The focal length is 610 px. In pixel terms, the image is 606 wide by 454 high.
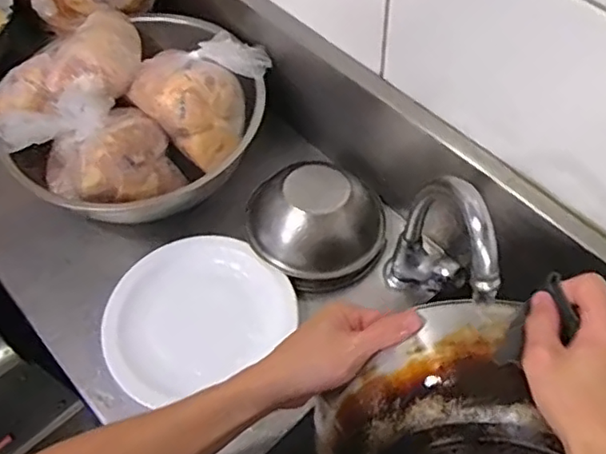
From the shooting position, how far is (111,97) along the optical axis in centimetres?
66.9

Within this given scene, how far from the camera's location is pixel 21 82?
0.64 metres

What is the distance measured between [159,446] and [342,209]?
0.29 m

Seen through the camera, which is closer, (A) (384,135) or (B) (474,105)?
(B) (474,105)

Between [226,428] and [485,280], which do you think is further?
[226,428]

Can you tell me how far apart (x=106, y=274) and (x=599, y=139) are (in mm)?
496

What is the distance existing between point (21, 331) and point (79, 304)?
0.21 m

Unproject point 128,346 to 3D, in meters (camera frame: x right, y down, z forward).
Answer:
(-0.178, 0.122, 0.625)

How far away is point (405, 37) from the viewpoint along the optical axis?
0.56 m

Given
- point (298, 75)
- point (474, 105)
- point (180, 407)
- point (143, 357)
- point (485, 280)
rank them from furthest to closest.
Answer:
point (298, 75), point (143, 357), point (474, 105), point (180, 407), point (485, 280)

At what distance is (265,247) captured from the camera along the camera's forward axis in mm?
655

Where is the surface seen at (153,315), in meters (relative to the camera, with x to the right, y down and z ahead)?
(-0.154, 0.091, 0.633)

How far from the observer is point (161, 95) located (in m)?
0.65

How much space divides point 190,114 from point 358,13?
0.835 feet

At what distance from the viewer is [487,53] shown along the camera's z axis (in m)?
0.50

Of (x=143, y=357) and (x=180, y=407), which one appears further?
(x=143, y=357)

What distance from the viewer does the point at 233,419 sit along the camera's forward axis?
0.45 meters

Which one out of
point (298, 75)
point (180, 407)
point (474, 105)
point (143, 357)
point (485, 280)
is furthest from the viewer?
point (298, 75)

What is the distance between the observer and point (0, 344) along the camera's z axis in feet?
2.59

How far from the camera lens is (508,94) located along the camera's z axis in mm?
507

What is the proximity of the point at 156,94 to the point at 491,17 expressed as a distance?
0.35 meters

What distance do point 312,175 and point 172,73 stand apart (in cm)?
19.1

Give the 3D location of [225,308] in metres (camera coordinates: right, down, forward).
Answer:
(-0.081, 0.086, 0.642)
